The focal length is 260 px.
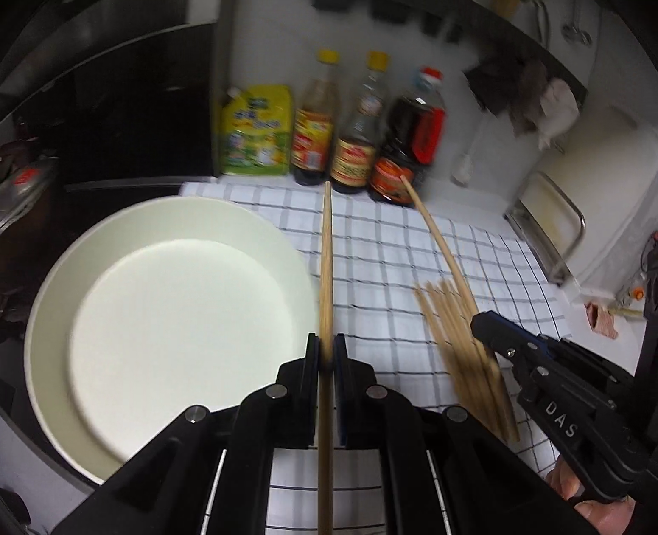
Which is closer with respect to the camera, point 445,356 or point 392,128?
point 445,356

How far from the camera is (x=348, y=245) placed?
36.4 cm

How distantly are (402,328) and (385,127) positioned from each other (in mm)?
322

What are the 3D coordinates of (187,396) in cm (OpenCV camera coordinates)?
(-11.8, 10.7, 17.4)

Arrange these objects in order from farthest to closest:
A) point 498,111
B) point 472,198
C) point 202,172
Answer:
point 472,198, point 202,172, point 498,111

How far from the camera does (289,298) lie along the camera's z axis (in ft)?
0.820

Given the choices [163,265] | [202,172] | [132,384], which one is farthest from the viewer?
[202,172]

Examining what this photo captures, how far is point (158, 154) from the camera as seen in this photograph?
37.8 centimetres

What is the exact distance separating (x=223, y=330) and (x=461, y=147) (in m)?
0.534

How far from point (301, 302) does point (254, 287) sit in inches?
2.79

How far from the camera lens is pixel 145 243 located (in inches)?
10.39

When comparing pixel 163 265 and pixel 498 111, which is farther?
pixel 498 111

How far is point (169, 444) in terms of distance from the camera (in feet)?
0.164

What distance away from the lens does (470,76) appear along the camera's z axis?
0.305m

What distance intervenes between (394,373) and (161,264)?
11.25 inches

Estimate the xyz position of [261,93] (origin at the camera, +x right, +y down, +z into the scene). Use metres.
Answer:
(-0.119, -0.315, 0.382)

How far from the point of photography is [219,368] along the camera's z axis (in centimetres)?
19.8

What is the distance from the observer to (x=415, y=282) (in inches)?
13.35

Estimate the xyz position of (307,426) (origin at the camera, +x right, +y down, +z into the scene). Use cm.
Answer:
(-0.6, 4.7, 6.7)

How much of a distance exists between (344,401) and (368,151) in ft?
1.332

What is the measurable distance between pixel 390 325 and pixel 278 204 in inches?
9.31

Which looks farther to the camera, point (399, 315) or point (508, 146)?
point (508, 146)

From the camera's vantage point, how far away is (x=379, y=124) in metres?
0.381
